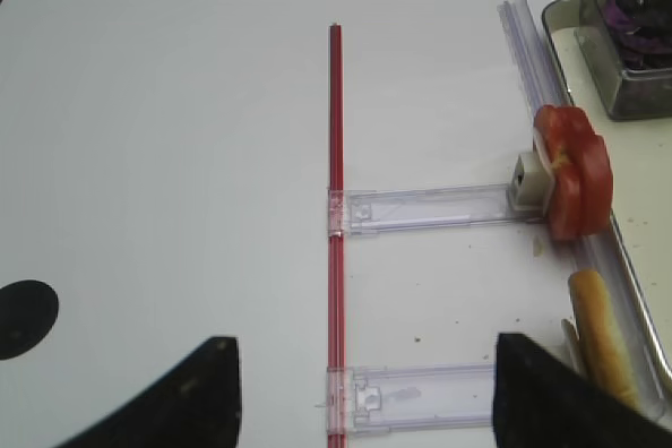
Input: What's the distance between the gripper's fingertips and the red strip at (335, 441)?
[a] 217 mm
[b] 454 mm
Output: a
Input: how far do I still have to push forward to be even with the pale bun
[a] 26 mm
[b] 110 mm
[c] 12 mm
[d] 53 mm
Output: b
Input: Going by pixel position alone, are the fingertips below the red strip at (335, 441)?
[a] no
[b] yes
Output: a
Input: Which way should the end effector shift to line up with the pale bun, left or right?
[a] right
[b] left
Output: a
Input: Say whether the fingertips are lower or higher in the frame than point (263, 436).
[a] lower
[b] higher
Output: b
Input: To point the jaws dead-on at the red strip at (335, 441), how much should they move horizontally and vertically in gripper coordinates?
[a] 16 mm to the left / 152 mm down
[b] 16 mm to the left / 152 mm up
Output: a
